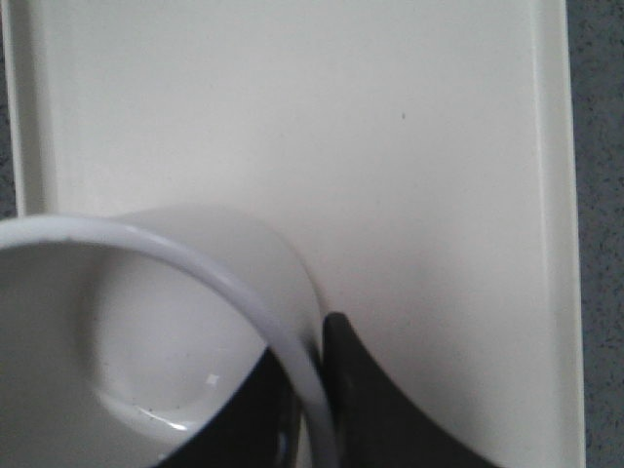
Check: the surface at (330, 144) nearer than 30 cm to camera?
Yes
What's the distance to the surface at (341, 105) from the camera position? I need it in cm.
19.8
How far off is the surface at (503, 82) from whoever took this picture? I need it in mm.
210
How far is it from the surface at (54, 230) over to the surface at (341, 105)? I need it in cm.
13.6
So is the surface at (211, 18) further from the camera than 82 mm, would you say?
Yes
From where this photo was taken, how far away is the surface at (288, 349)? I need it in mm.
92
